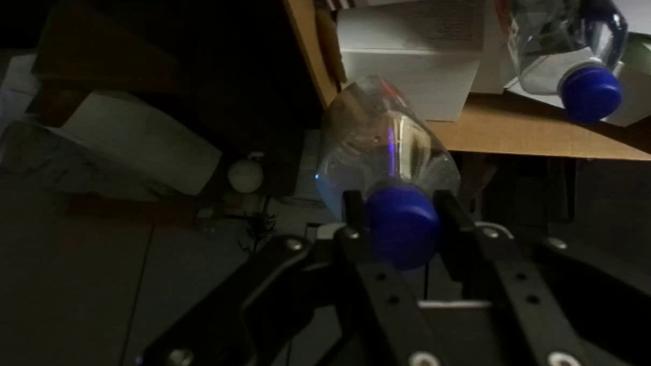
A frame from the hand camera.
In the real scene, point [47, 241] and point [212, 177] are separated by 1.97 meters, point to point.
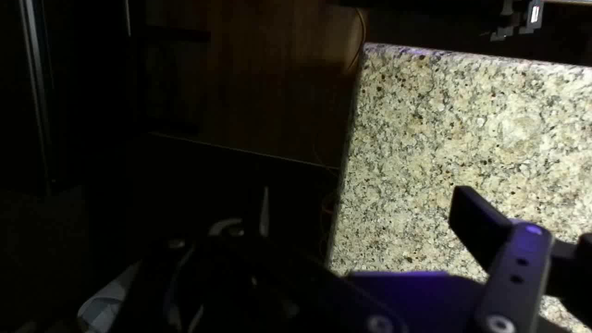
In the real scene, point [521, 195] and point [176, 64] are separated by 1.42 meters, point to point.
